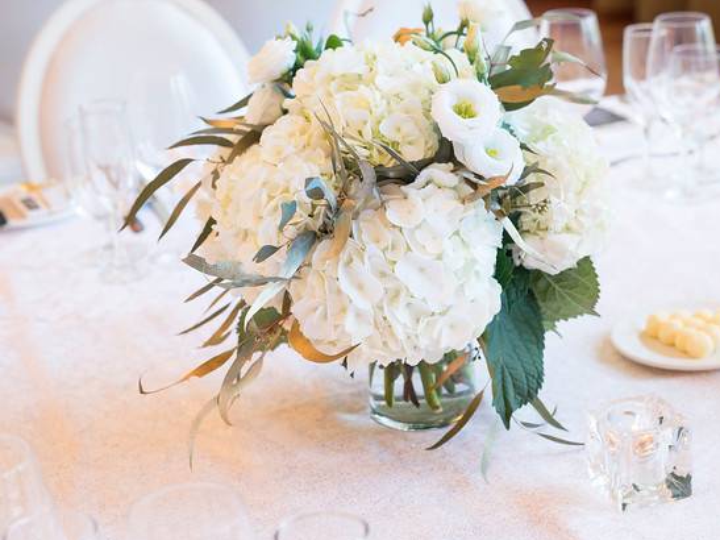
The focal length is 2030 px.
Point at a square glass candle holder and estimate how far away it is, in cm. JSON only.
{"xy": [640, 452], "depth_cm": 155.7}
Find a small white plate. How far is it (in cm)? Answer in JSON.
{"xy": [679, 361], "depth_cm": 176.2}
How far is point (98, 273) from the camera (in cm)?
207.9
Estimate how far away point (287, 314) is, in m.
1.568
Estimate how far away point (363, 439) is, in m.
1.685
